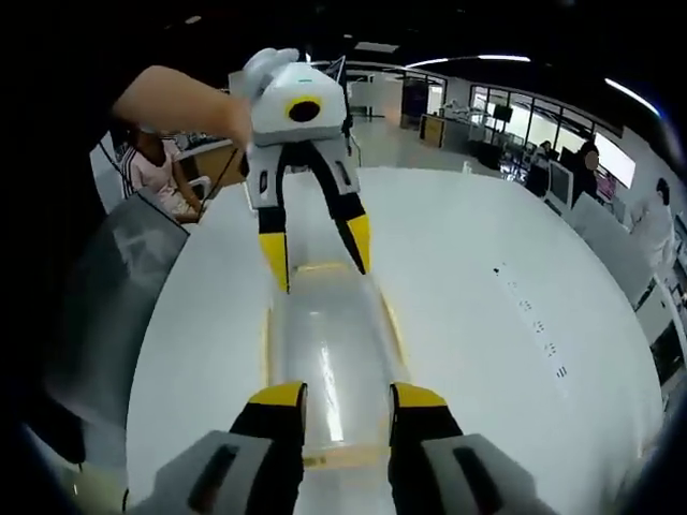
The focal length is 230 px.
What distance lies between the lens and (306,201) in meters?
0.497

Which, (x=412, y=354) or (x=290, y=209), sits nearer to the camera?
(x=412, y=354)

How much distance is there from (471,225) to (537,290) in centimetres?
20.4

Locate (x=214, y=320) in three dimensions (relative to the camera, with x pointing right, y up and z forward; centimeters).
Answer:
(-17.7, -5.9, 26.7)

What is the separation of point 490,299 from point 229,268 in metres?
0.414

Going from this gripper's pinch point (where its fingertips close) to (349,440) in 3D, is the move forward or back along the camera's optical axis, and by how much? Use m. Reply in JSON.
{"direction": "forward", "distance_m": 0.045}

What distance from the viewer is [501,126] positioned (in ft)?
10.614

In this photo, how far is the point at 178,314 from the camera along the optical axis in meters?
0.269

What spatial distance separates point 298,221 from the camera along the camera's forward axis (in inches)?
17.05

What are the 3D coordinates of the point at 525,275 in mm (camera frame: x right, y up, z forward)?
(340, 4, 327)

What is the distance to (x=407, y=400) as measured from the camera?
0.090 m

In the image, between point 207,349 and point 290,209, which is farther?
point 290,209

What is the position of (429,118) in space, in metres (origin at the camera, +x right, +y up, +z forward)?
(1.867, 3.479, 3.810)

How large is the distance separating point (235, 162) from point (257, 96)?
1.890 metres

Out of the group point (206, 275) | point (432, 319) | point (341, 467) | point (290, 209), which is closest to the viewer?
point (341, 467)

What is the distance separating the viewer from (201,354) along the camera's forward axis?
22.9cm

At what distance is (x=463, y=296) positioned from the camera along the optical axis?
29.5 centimetres

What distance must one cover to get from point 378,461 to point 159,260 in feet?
1.539

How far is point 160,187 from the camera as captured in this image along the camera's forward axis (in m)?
0.666

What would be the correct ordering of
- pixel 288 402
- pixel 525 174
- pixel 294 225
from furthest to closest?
pixel 525 174 > pixel 294 225 > pixel 288 402

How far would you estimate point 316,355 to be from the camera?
0.783ft

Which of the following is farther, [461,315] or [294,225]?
[294,225]

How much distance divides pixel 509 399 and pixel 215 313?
0.393m

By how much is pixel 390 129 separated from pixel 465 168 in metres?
2.901

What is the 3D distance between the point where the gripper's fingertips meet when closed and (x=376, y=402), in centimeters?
10.3

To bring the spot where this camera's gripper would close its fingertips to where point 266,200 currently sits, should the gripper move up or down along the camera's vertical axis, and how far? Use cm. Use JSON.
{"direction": "up", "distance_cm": 11.7}

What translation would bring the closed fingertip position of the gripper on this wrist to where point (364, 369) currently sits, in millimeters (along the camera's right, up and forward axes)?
(10, -43, 99)
